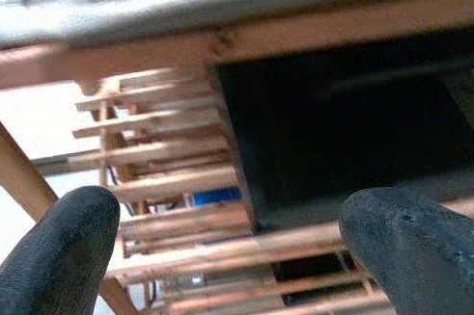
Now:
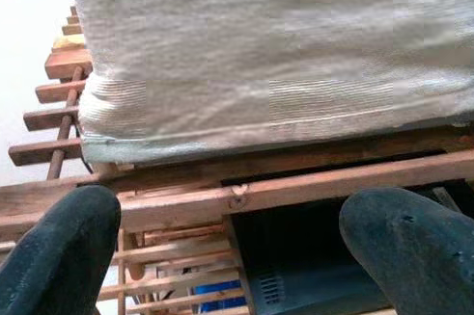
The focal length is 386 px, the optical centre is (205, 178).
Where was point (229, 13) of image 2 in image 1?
out of view
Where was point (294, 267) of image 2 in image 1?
[302, 164]
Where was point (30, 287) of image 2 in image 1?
on the gripper
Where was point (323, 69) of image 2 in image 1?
out of view
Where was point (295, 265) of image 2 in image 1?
[303, 162]
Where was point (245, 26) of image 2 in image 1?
out of view
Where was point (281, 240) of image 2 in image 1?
[286, 135]
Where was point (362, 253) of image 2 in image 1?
on the gripper
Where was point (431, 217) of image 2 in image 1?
on the gripper
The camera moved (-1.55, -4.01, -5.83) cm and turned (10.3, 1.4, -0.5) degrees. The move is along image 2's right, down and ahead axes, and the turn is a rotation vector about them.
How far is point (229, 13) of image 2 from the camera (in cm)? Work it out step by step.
Same point in image 1: out of view, so can't triangulate
Estimated depth ≈ 17.7 cm
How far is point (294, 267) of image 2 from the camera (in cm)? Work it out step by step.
Same point in image 1: (302, 164)
Lens distortion: small
With the camera's turn undone = (302, 164) rotated by (-10.3, -1.4, 0.5) degrees = (293, 234)
Disparity in y = 234 - 267 = -33 px
Pixels from centre = 234 - 178 = 56 px
Depth = (focal length × move down - pixels from centre × move ahead) / disparity = (386 × (-4.01) - 56 × (-5.83)) / (-33) = (-1547.86 - (-326.48)) / (-33) = -1221.38 / (-33) = 37.0 cm
